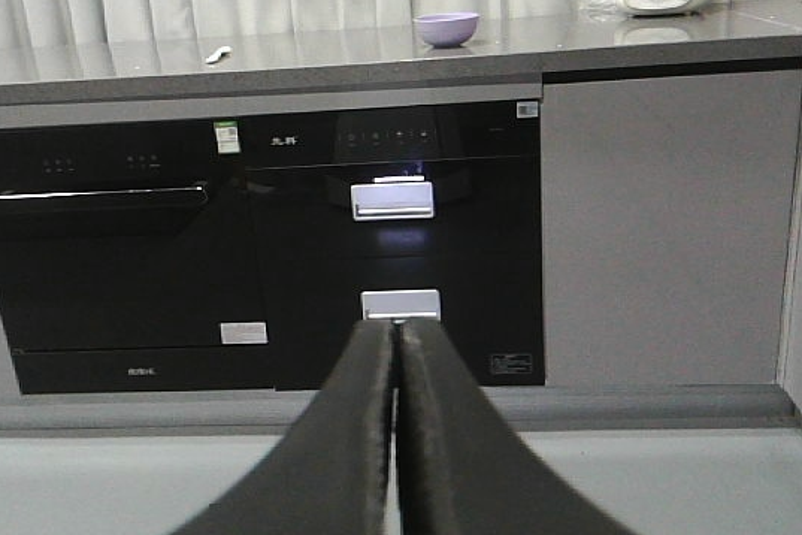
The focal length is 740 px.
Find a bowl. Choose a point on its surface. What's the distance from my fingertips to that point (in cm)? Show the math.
Where the fingertips would meet: pixel (397, 374), depth ≈ 12.0 cm
Bowl: pixel (441, 29), depth ≈ 142.0 cm
Ahead = object depth - fingertip depth = 142.0 - 12.0 = 130.0 cm
Right of the fingertips ≈ 8.5 cm
Down from the fingertips ≈ -33.8 cm
Straight-line distance = sqrt(ahead^2 + right^2 + down^2) = sqrt(130.0^2 + 8.5^2 + (-33.8)^2) = 134.6 cm
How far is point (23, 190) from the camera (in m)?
1.518
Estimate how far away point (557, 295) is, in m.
1.498
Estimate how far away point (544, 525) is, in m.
0.065
